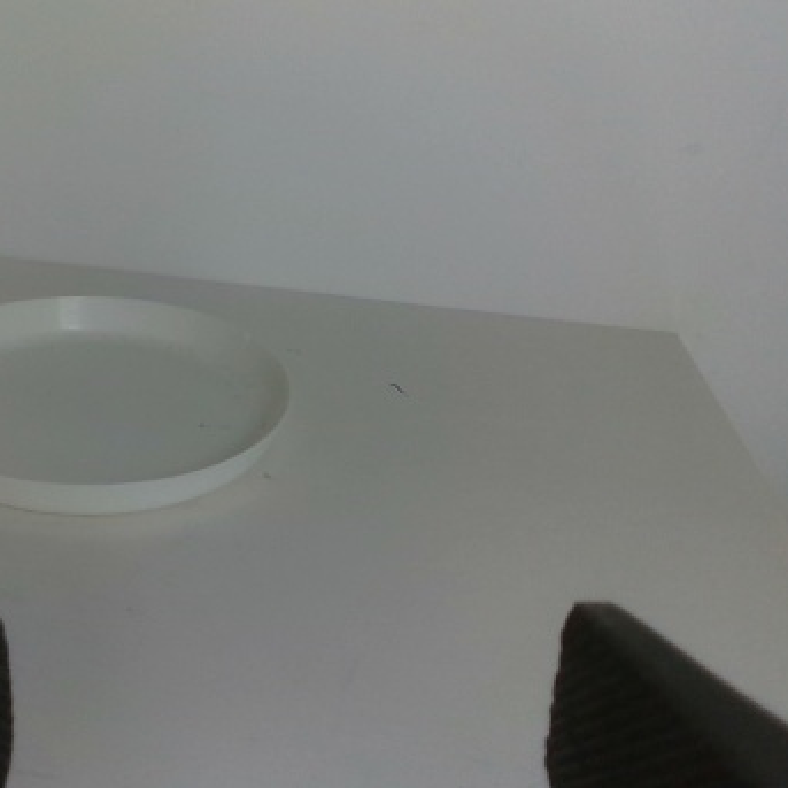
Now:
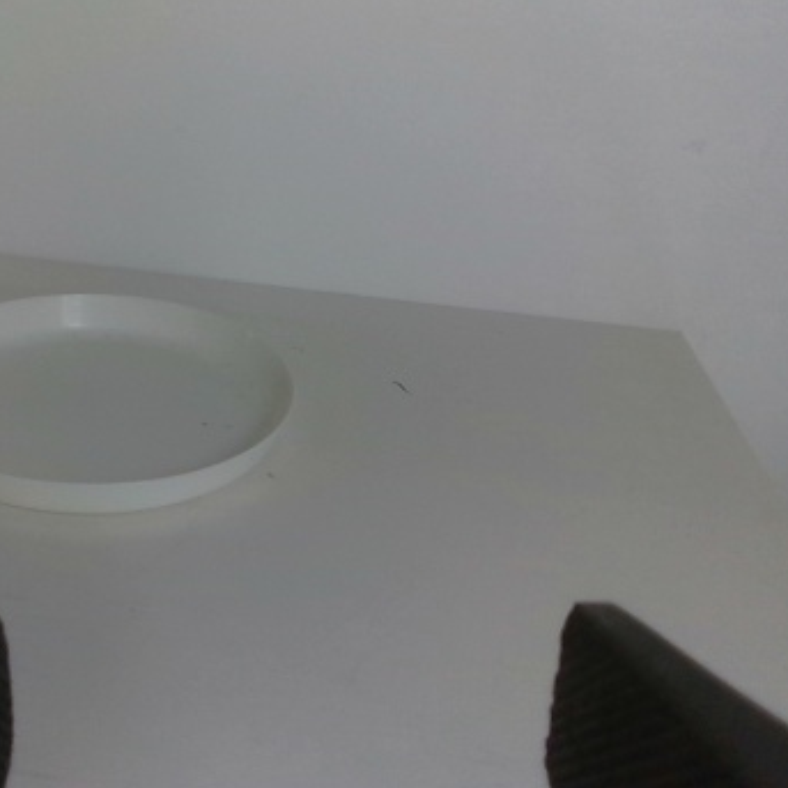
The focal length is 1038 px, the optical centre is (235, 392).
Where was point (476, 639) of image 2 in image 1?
[474, 640]
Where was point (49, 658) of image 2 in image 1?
[47, 659]
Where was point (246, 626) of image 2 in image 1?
[244, 626]
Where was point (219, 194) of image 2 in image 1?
[216, 196]
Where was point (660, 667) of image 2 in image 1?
on the gripper
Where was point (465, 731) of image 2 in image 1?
[463, 732]
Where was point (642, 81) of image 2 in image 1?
[638, 84]
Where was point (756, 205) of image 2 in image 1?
[752, 208]
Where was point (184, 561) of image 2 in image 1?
[182, 562]
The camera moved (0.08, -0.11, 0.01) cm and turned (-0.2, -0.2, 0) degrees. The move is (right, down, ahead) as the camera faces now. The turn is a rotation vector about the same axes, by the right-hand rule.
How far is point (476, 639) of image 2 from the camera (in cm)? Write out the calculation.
In image 1: (474, 640)
Lens distortion: small
With the camera's turn undone = (474, 640) rotated by (0.2, 0.2, 0) degrees = (478, 636)
Shift in y = 636 - 639 = -3 px, too small to triangulate
Depth by eye ≈ 37.4 cm
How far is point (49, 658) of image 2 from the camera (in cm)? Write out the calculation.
In image 1: (47, 659)
Lens distortion: small
With the camera's turn undone = (47, 659) rotated by (0.2, 0.2, 0) degrees = (51, 655)
Shift in y = 655 - 658 = -3 px, too small to triangulate
Depth by eye ≈ 34.8 cm
